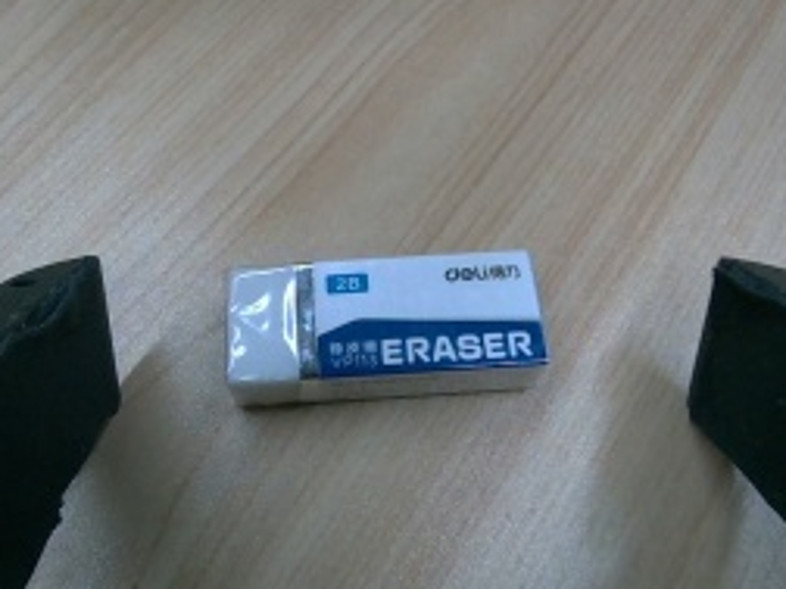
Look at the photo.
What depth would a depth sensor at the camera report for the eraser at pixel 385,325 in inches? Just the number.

3.6

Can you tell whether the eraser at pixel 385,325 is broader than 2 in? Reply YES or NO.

NO

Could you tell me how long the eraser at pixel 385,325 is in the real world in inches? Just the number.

1.7

